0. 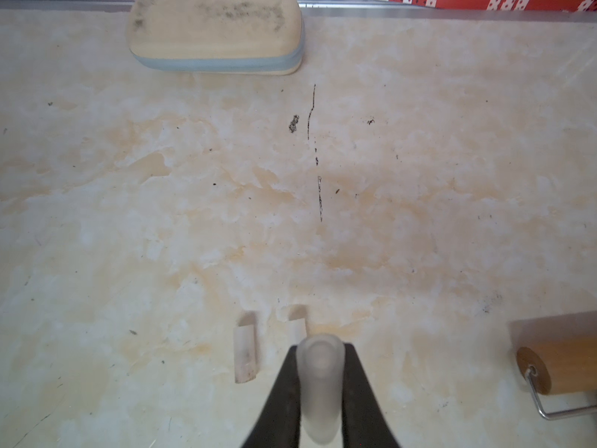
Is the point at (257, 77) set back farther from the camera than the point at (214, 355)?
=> yes
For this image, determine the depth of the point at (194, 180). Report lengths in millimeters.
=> 251 mm
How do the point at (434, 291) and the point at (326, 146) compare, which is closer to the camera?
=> the point at (434, 291)
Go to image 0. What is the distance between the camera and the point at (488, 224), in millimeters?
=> 211 mm
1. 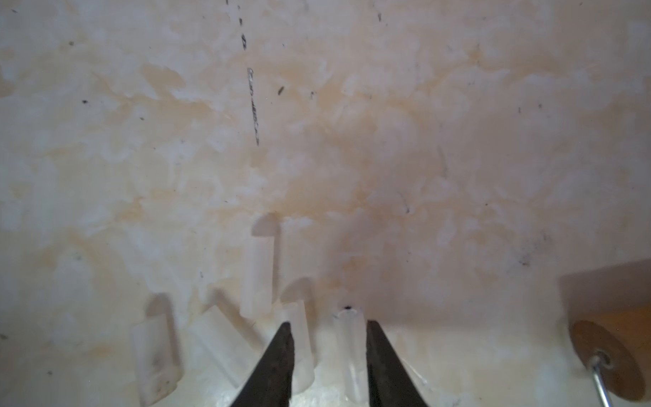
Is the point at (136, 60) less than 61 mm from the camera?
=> no
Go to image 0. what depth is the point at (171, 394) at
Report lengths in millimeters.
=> 200 mm
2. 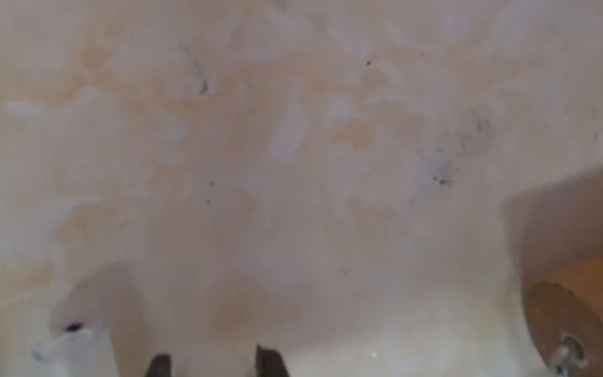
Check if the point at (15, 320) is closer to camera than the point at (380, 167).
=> yes
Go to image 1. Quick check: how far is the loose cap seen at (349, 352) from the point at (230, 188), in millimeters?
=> 104 mm
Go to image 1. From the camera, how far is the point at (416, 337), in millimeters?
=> 122 mm
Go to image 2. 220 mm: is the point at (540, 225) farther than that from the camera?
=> no
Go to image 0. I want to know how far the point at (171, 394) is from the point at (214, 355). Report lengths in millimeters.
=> 38 mm
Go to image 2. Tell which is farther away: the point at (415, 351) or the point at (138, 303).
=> the point at (415, 351)
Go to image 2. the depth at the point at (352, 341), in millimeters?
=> 136 mm
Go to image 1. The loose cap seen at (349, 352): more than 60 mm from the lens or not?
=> yes
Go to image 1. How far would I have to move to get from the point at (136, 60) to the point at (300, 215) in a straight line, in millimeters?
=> 131 mm
